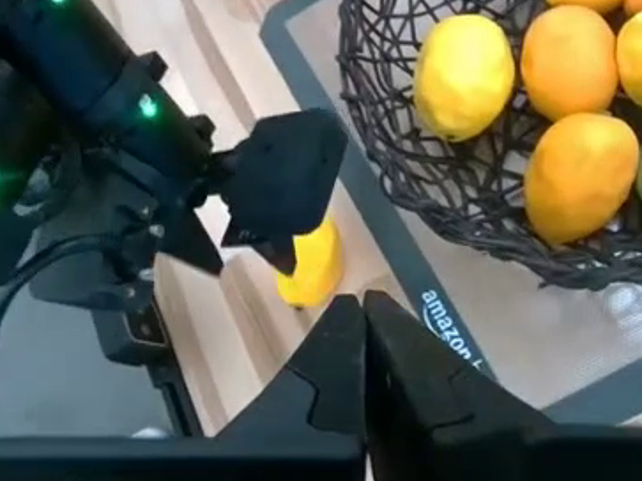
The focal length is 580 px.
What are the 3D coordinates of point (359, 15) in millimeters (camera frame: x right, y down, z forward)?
(24, -142, 358)

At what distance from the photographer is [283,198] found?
0.248 m

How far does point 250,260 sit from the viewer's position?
45.0cm

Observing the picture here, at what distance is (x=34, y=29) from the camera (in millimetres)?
210

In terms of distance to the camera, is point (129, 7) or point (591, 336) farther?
point (129, 7)

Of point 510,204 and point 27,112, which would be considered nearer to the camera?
point 27,112

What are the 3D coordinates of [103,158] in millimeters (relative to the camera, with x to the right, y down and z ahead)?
(-96, -36, 248)

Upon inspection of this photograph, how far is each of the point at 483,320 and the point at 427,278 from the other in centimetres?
4.7

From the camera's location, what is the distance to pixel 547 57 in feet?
1.164

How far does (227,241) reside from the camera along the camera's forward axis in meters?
0.289

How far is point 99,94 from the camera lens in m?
0.237

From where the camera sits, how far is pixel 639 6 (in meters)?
0.361

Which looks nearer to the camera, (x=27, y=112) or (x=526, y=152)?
(x=27, y=112)

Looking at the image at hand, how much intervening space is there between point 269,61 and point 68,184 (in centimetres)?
30.7

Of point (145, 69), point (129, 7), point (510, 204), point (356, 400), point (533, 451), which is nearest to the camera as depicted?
point (533, 451)

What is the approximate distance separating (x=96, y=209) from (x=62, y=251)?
2.4 centimetres

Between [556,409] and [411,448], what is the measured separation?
1.053ft

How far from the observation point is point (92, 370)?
4.861 feet

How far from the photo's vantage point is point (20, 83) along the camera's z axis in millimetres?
203

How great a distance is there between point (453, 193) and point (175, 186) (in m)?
0.215

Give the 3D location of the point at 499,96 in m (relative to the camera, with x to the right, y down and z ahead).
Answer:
(0.113, -0.092, 0.368)

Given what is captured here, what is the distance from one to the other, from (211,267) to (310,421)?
0.318 meters

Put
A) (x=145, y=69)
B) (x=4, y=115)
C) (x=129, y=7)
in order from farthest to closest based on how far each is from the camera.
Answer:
(x=129, y=7) → (x=145, y=69) → (x=4, y=115)
